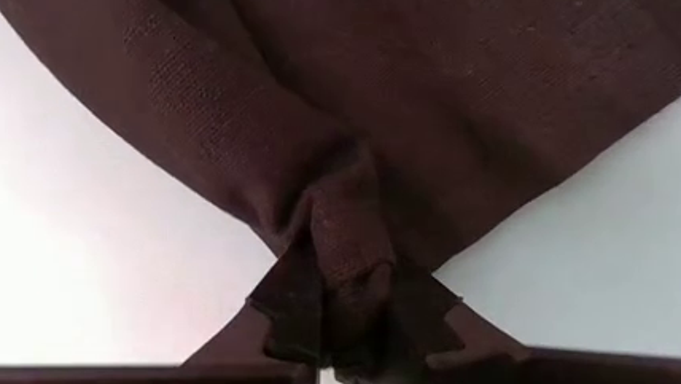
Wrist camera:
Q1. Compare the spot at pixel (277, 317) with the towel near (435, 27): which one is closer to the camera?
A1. the spot at pixel (277, 317)

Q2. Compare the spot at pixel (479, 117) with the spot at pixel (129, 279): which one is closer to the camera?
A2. the spot at pixel (479, 117)

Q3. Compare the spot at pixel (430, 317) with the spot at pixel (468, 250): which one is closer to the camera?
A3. the spot at pixel (430, 317)

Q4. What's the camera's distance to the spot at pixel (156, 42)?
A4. 12.5 cm

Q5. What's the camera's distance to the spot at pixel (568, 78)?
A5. 12.7 cm

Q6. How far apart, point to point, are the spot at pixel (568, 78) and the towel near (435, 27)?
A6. 3.3 cm

